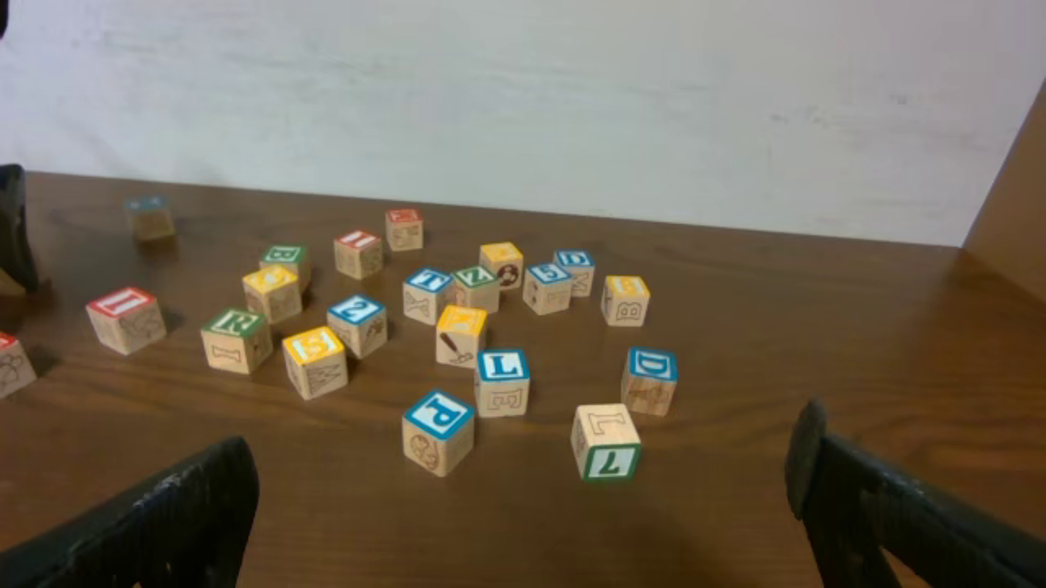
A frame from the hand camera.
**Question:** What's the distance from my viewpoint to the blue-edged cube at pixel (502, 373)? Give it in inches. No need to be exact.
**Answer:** 13 inches

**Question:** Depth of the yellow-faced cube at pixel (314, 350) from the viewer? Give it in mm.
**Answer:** 330 millimeters

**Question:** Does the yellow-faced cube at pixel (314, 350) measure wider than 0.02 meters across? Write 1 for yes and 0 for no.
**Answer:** 1

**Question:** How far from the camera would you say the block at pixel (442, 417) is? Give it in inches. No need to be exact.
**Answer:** 11 inches

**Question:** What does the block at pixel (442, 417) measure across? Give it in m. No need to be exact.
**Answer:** 0.04 meters

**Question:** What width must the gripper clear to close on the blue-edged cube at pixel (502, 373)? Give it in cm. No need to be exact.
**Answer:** 3 centimeters

